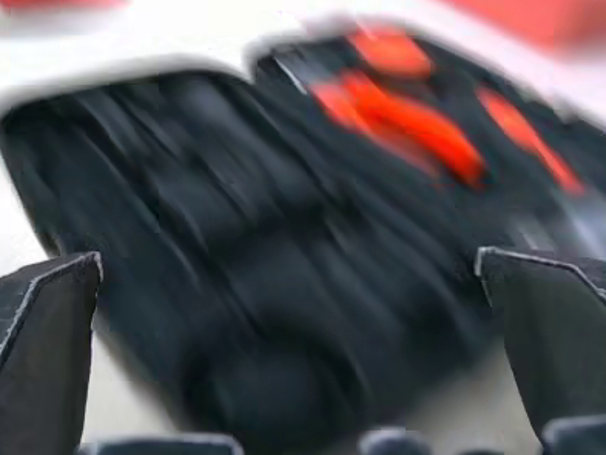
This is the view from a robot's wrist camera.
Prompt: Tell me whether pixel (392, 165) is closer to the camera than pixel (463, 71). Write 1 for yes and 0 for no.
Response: 1

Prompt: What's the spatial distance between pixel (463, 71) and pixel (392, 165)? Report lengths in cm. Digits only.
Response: 13.0

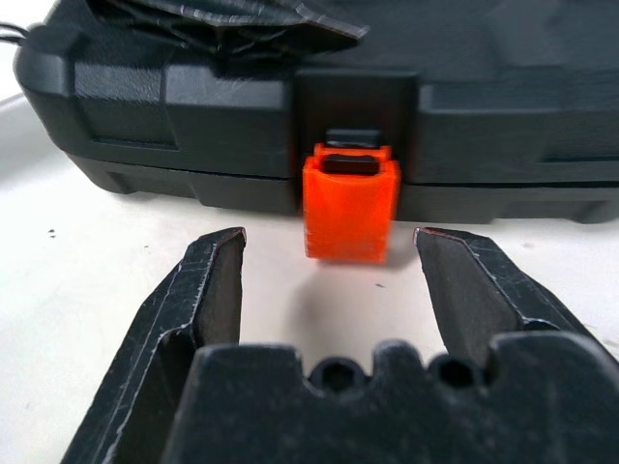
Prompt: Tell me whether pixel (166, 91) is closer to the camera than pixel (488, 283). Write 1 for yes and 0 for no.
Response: 0

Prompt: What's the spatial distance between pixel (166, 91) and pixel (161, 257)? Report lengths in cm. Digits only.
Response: 6.8

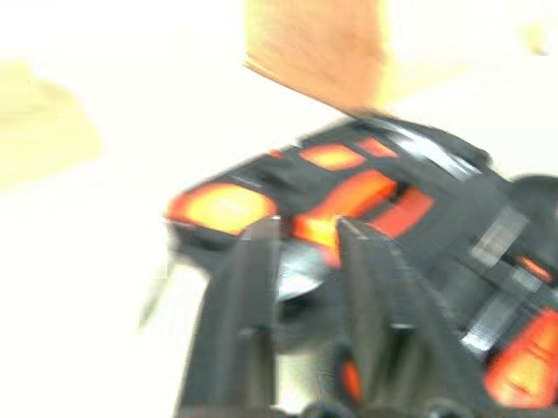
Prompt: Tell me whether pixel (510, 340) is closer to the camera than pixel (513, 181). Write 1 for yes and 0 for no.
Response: 1

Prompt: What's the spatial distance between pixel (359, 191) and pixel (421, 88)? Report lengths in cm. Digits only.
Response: 26.7

